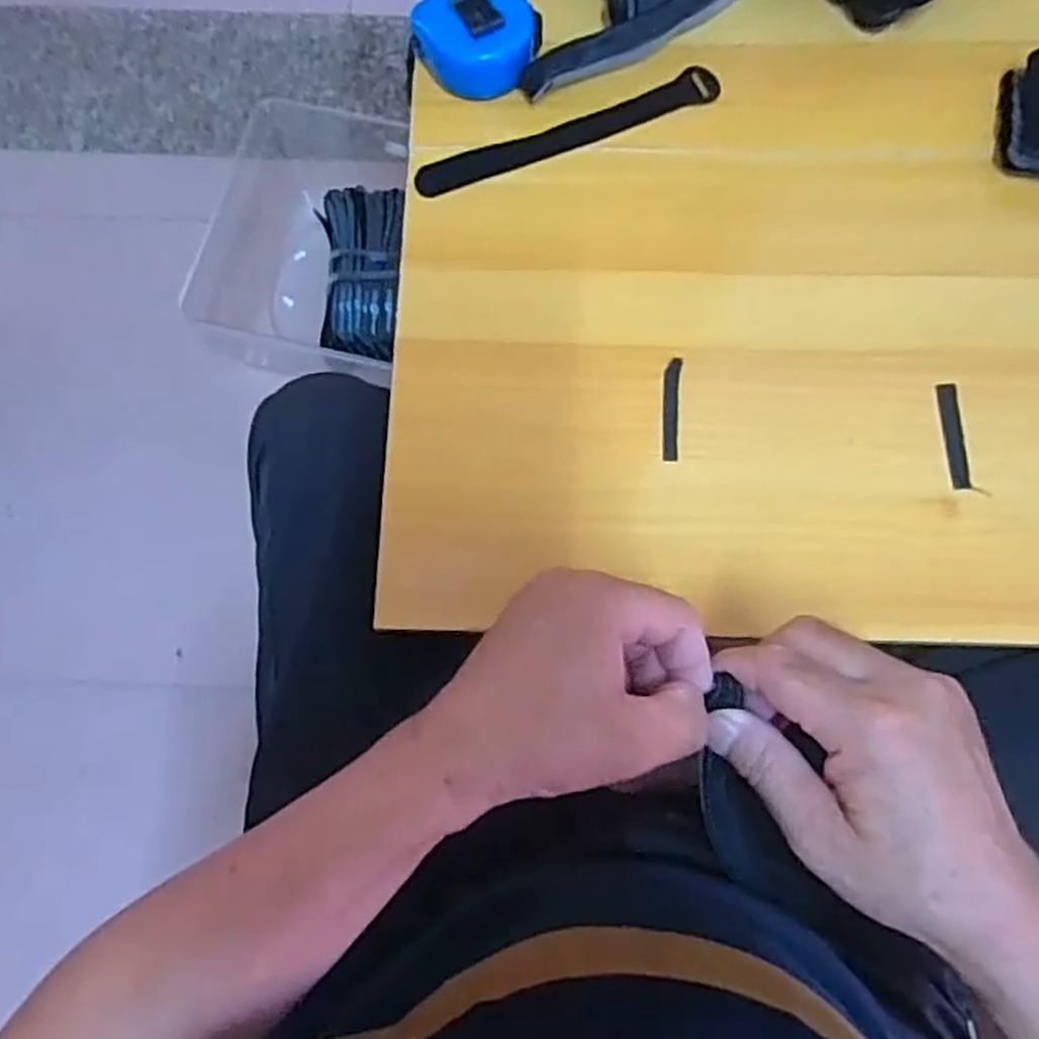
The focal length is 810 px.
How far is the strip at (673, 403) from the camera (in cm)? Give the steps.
Edges: (673, 358), (668, 462)
True size ≈ 5.8 cm
Size in pixels = √((673 - 668)² + (462 - 358)²) = 104 px
Depth = focal length × true size / size in pixels = 810 × 5.8 / 104 = 45.2 cm
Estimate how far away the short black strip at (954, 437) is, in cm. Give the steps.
Edges: (945, 384), (961, 490)
True size ≈ 5.9 cm
Size in pixels = √((961 - 945)² + (490 - 384)²) = 107 px
Depth = focal length × true size / size in pixels = 810 × 5.9 / 107 = 44.7 cm
